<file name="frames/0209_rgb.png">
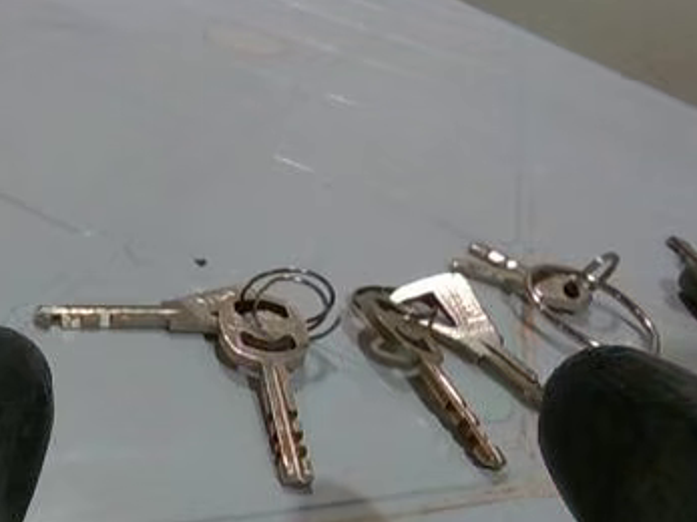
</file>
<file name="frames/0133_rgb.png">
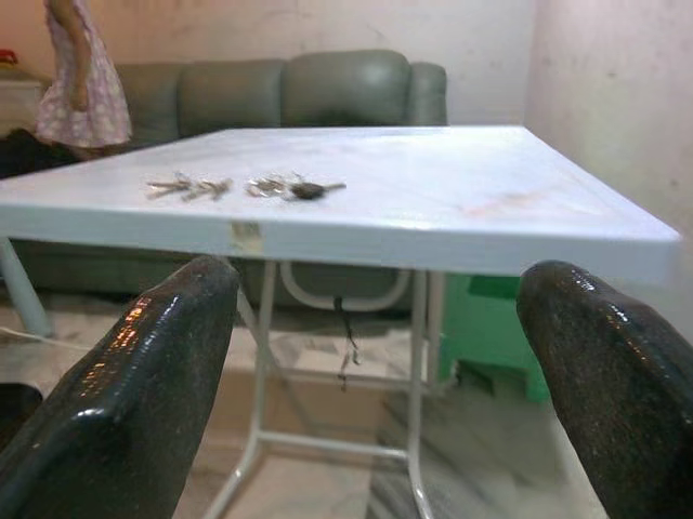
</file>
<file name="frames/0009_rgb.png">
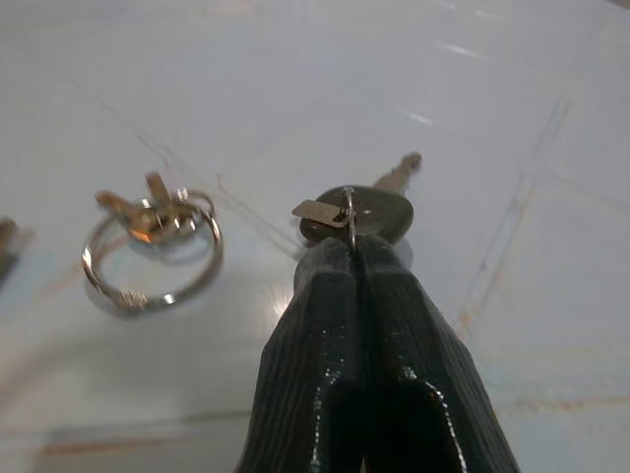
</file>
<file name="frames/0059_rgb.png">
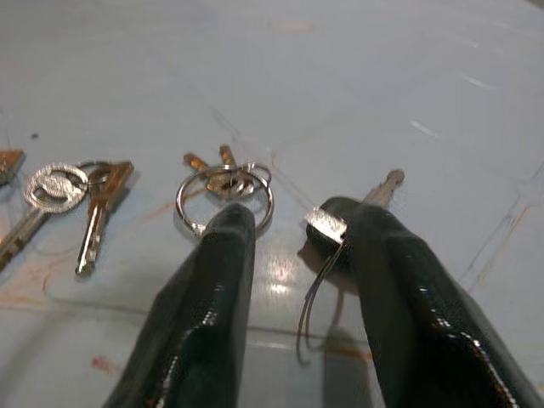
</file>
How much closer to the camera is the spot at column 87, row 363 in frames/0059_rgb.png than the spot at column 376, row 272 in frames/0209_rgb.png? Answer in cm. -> 14.2 cm.
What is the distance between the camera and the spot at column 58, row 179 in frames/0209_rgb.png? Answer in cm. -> Approximately 24.3 cm.
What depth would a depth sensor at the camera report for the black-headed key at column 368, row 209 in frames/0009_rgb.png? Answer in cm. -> Approximately 12.4 cm.
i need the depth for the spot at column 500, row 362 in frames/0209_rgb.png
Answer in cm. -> Approximately 20.9 cm.
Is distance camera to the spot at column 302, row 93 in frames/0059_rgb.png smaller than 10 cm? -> No.
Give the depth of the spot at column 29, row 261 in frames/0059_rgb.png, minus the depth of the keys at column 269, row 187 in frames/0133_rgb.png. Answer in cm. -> -39.9 cm.
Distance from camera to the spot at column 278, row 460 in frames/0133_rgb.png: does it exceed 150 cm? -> No.
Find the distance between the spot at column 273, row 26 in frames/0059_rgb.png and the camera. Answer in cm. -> Approximately 31.8 cm.
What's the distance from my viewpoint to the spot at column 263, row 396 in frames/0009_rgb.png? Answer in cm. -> Approximately 6.0 cm.
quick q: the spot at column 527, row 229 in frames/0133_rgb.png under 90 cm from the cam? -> Yes.
